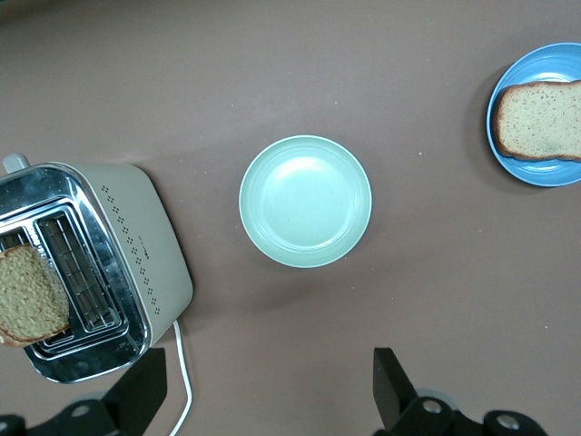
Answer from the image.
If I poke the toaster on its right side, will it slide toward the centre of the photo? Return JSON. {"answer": "no"}
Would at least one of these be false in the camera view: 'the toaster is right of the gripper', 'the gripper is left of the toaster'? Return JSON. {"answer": "yes"}
